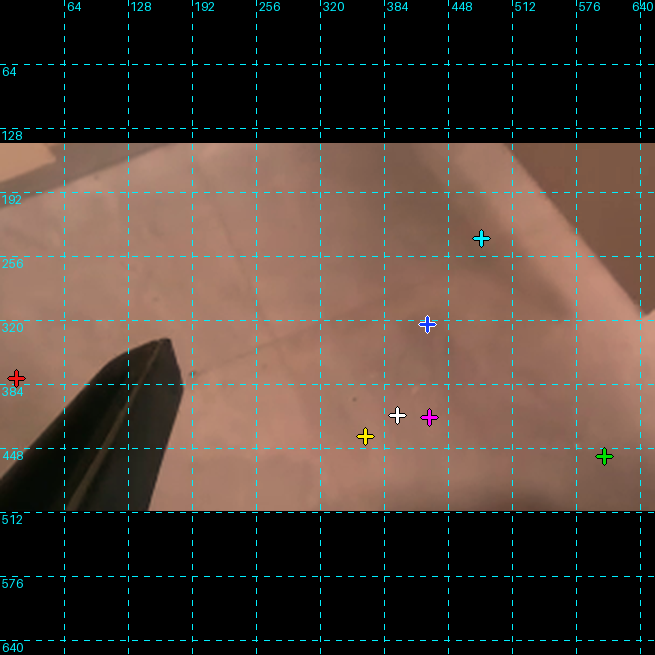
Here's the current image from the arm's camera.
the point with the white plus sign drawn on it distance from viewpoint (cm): 74
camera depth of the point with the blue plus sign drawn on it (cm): 77
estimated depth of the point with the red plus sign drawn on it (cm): 76
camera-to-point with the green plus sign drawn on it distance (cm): 71
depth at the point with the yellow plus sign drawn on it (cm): 73
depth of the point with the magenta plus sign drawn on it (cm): 74
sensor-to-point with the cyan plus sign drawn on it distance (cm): 80
